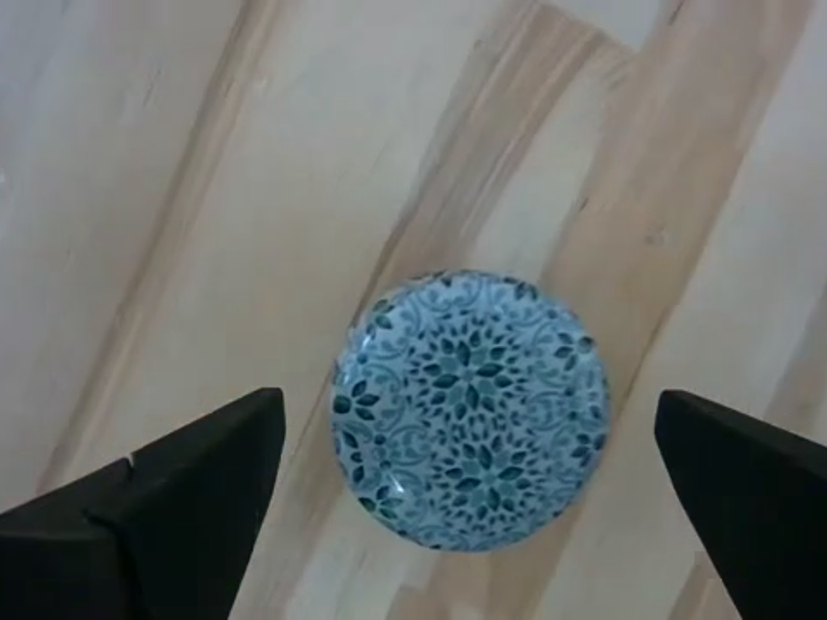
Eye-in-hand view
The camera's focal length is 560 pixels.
Question: gripper aperture needed for the blue patterned holder seen at (471, 412)?
Answer: 0.070 meters

Question: Distance of the blue patterned holder seen at (471, 412) from the lens?
Answer: 0.139 meters

